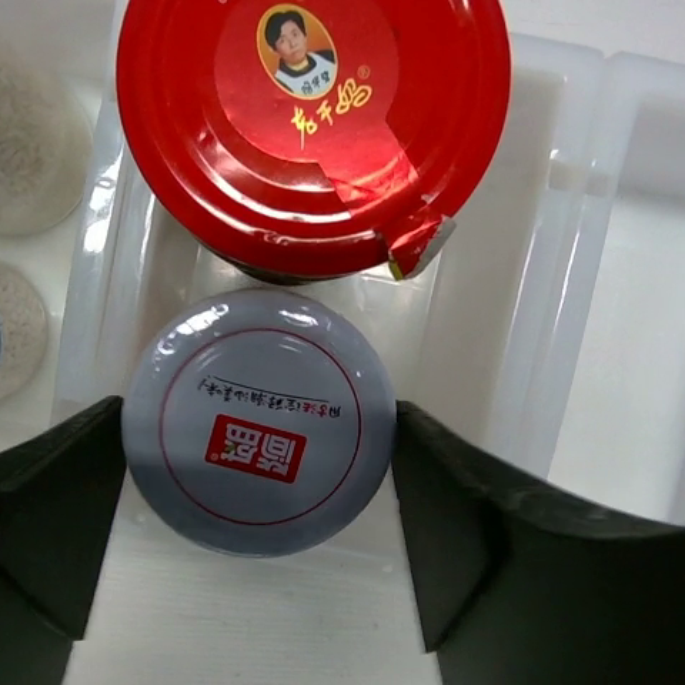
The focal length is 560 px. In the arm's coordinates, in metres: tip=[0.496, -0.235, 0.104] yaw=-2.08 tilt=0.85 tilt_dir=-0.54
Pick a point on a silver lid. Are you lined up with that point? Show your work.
Silver lid: at (261, 406)
Spot straight below the gripper: (257, 410)
Gap right in the picture ≈ 0.001 m
Gap up in the picture ≈ 0.004 m
Picture right, in the arm's axes = (cos(yaw), sin(yaw)) = (cos(-2.08), sin(-2.08)) = (-0.487, -0.873)
Picture up, in the arm's axes = (-sin(yaw), cos(yaw)) = (0.873, -0.487)
Move = gap right × picture right + gap up × picture up = 0.001 × (-0.487, -0.873) + 0.004 × (0.873, -0.487) = (0.003, -0.003) m
Target = tip + move = (0.496, -0.235) + (0.003, -0.003) = (0.499, -0.238) m
Length of the move = √(0.003² + (-0.003)²) = 0.004 m
Lined up (within 0.02 m)? 0.004 < 0.02, so yes
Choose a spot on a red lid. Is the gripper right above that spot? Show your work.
Red lid: at (314, 134)
Spot straight below the gripper: (257, 410)
Gap right in the picture ≈ 0.010 m
Gap up in the picture ≈ 0.054 m
Picture right, in the arm's axes = (cos(yaw), sin(yaw)) = (cos(-2.08), sin(-2.08)) = (-0.487, -0.873)
Picture up, in the arm's axes = (-sin(yaw), cos(yaw)) = (0.873, -0.487)
Move = gap right × picture right + gap up × picture up = 0.010 × (-0.487, -0.873) + 0.054 × (0.873, -0.487) = (0.042, -0.035) m
Target = tip + move = (0.496, -0.235) + (0.042, -0.035) = (0.538, -0.270) m
Length of the move = √(0.042² + (-0.035)²) = 0.055 m
Lined up (within 0.02 m)? 0.055 ≥ 0.02, so no
